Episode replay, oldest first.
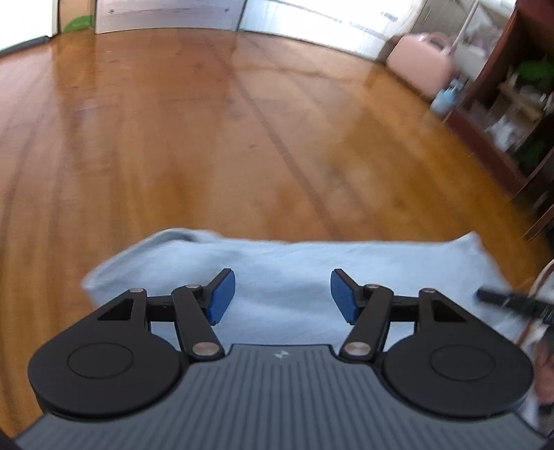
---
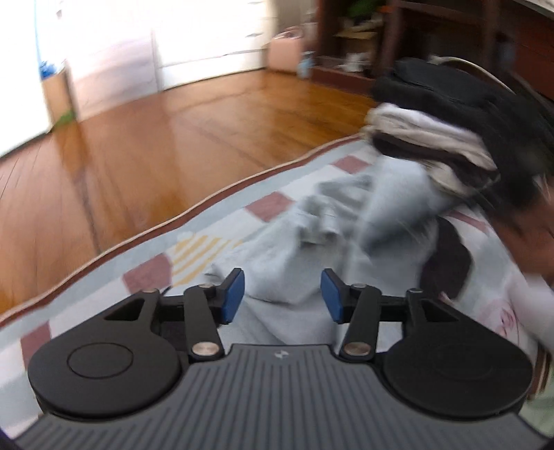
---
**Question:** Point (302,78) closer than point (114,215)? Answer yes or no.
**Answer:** no

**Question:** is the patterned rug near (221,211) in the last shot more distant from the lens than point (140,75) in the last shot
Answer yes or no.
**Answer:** no

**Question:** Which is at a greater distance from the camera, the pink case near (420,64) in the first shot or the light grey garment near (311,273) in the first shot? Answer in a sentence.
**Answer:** I'd go with the pink case.

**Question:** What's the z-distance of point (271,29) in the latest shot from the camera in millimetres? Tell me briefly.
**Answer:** Approximately 1245 mm.

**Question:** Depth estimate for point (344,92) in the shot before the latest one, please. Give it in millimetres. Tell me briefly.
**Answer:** 504 mm from the camera.

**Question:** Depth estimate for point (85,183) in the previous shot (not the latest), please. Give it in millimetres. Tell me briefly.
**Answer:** About 193 mm from the camera.

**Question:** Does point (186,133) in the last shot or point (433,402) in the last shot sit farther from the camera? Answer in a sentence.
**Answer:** The more distant is point (186,133) in the last shot.

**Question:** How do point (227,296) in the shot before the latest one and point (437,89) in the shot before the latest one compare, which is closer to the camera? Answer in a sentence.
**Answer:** Point (227,296) in the shot before the latest one is closer to the camera.

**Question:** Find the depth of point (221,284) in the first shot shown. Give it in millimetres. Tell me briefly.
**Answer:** About 117 mm.

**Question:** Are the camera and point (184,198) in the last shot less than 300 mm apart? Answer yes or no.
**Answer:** no

